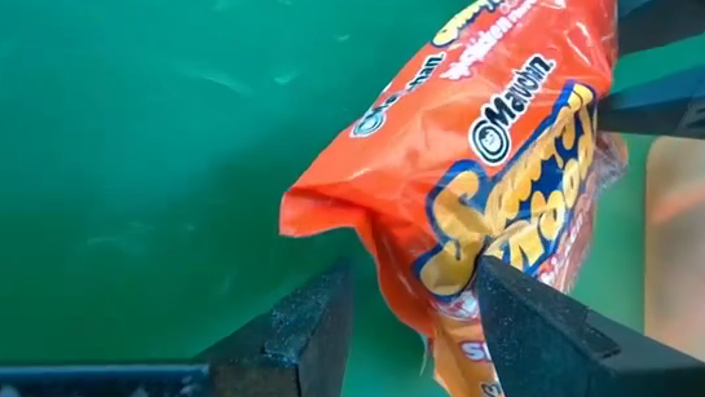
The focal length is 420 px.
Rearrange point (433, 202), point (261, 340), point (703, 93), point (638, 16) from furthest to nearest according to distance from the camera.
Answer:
1. point (638, 16)
2. point (703, 93)
3. point (433, 202)
4. point (261, 340)

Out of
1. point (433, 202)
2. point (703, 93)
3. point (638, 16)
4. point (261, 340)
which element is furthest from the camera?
point (638, 16)

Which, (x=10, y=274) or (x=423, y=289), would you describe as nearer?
(x=10, y=274)

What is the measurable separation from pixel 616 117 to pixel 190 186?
14.2 centimetres

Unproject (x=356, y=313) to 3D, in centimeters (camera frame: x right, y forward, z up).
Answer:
(0.1, 13.0, -3.6)

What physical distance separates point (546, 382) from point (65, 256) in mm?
93

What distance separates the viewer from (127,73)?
8.6 cm

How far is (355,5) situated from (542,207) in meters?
0.078

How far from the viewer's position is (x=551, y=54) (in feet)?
0.370

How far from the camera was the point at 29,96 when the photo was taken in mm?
78

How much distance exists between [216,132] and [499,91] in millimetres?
70

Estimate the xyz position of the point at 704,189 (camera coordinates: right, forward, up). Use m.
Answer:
(0.227, 0.254, 0.006)

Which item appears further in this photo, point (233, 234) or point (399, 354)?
point (399, 354)

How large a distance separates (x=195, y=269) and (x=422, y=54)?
7.6cm

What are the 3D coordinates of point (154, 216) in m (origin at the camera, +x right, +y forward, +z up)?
(-0.042, 0.092, -0.004)

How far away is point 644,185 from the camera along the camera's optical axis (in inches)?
11.02

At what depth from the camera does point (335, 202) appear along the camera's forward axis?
0.093 m

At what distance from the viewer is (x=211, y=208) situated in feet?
0.326

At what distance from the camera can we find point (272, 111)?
0.352ft

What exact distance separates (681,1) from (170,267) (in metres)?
0.194

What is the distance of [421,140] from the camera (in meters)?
0.095

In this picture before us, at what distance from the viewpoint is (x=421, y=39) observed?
0.135 meters

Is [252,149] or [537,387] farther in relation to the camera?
[252,149]
